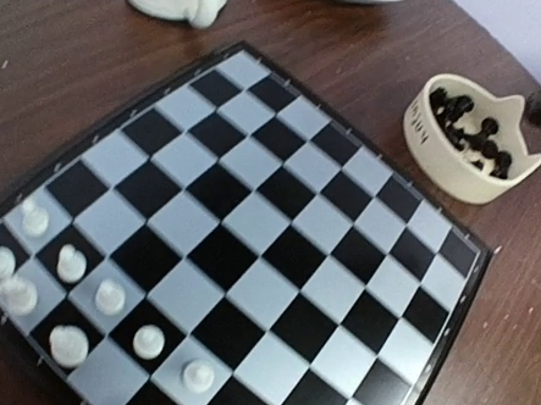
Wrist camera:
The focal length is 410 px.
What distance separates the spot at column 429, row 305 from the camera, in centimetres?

approximately 26.0 centimetres

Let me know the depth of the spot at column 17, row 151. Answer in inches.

approximately 9.8 inches

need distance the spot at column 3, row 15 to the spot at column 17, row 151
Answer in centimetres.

approximately 17.0 centimetres

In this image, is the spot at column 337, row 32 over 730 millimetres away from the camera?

no

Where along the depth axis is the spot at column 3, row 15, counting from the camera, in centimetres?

approximately 30.6 centimetres

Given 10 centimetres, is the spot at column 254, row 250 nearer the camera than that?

no

